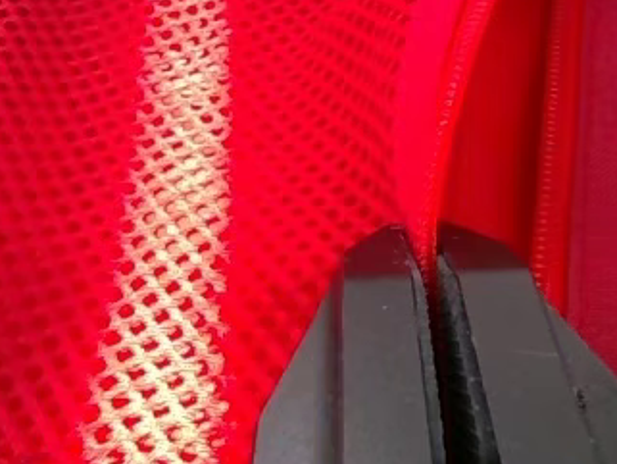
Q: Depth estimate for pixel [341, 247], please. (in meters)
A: 0.109 meters.
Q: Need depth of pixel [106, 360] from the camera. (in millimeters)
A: 109 millimeters.
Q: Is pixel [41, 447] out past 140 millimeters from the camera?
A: No.
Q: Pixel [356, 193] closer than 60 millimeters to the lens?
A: No.
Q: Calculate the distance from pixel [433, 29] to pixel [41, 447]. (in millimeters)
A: 82 millimeters.
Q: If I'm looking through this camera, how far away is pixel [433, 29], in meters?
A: 0.116 meters.
